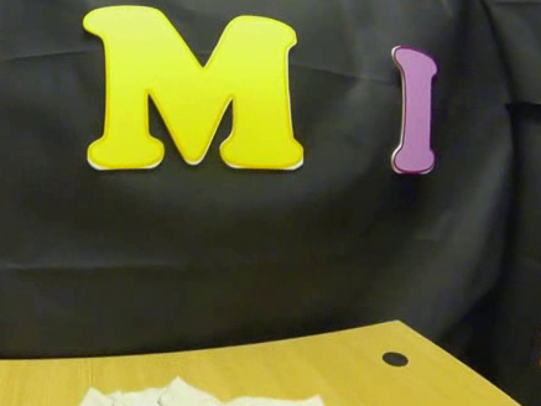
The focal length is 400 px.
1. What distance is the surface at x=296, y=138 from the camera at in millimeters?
669 millimeters
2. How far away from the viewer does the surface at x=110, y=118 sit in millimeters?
529 millimeters
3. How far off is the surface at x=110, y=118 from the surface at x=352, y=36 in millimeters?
495 millimeters
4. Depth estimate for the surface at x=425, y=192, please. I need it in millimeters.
831 millimeters
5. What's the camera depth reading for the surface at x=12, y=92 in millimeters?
460 millimeters
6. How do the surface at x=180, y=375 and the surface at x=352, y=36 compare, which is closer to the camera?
the surface at x=180, y=375
